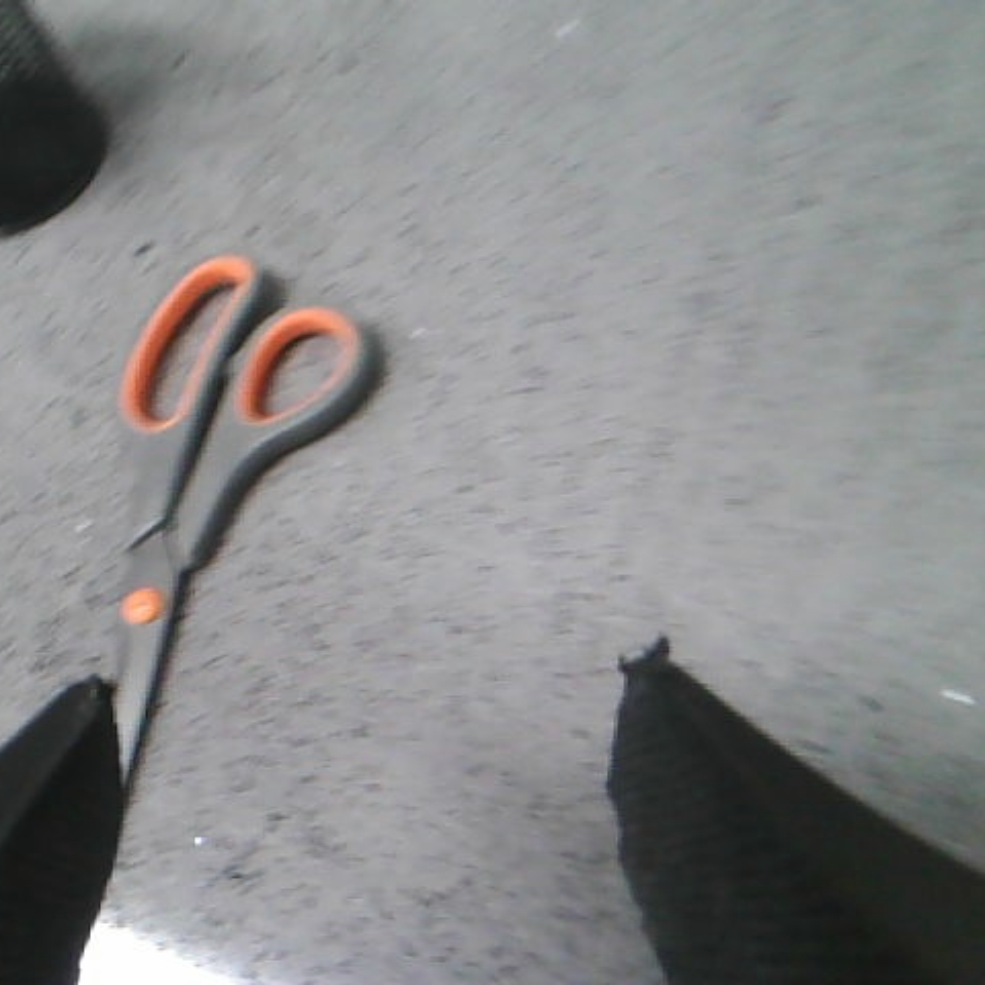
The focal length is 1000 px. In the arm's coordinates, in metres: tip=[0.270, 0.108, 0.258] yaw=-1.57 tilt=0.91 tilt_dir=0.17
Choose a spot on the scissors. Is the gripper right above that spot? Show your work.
Scissors: pixel (224, 436)
Spot straight below the gripper: (513, 902)
Error right in the image ≈ -0.070 m
Error up in the image ≈ 0.129 m
Image right, in the arm's axes = (cos(yaw), sin(yaw)) = (cos(-1.57), sin(-1.57)) = (0.001, -1.000)
Image up, in the arm's axes = (-sin(yaw), cos(yaw)) = (1.000, 0.001)
Move = error right · image right + error up · image up = -0.070 · (0.001, -1.000) + 0.129 · (1.000, 0.001) = (0.129, 0.070) m
Goal = tip + move = (0.270, 0.108) + (0.129, 0.070) = (0.399, 0.178) m
Length of the move = √(0.129² + 0.070²) = 0.147 m
Lined up (within 0.02 m)? 0.147 ≥ 0.02, so no
